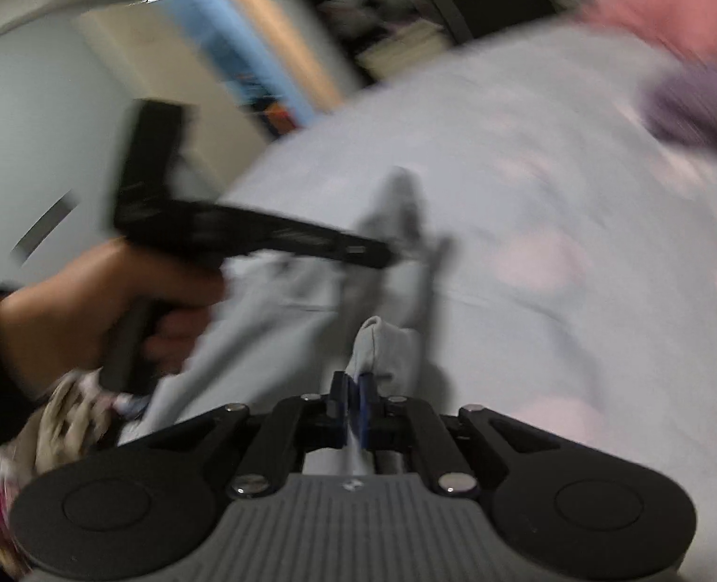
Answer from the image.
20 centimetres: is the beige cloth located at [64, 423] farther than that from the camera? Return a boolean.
True
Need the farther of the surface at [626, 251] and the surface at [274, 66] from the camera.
The surface at [274, 66]
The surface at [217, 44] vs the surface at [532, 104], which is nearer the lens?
The surface at [532, 104]
